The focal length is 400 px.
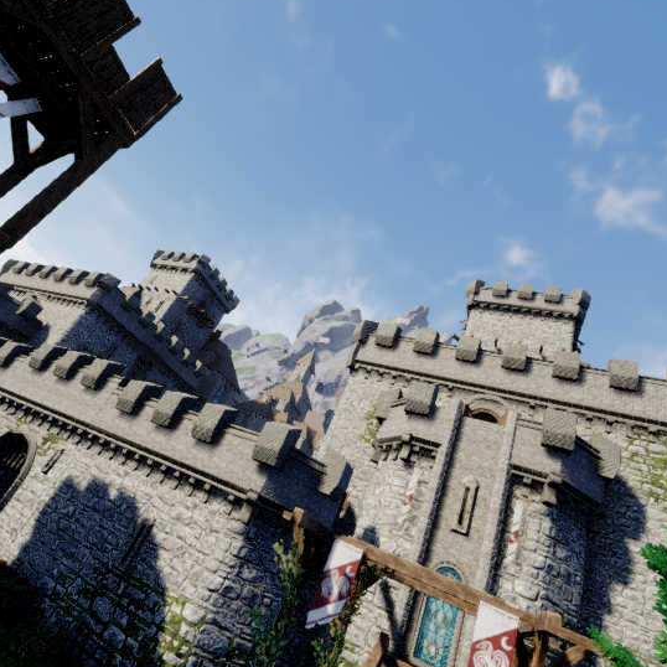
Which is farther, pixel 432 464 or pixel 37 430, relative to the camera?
pixel 37 430

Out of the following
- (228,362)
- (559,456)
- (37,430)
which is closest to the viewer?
(559,456)

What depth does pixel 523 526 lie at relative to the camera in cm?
1808

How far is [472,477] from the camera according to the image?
19.8m

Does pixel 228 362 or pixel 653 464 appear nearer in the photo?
pixel 653 464

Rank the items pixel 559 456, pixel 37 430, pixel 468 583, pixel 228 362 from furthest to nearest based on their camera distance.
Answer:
pixel 228 362 → pixel 37 430 → pixel 559 456 → pixel 468 583

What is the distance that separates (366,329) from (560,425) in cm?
1532

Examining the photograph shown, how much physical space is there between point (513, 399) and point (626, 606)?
11128 millimetres

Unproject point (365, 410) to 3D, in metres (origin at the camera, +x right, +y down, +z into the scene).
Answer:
(2.21, 5.42, 27.60)

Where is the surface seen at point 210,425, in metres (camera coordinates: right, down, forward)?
(-6.25, 4.69, 20.07)

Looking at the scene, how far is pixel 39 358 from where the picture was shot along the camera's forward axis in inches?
1079

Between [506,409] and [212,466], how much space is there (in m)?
17.8

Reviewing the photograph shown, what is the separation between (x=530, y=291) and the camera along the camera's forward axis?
136ft

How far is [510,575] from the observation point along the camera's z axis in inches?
675

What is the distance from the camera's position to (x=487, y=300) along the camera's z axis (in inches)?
1687

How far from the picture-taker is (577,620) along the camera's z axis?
55.9 ft

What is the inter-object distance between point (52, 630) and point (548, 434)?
79.4 ft

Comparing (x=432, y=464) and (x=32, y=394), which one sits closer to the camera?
(x=432, y=464)

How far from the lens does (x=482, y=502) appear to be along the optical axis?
19.1 meters

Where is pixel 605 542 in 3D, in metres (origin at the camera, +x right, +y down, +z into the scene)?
(13.58, 10.43, 19.59)

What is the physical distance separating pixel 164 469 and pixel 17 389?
1476 centimetres

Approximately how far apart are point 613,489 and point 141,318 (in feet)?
155

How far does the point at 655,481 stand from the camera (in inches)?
808
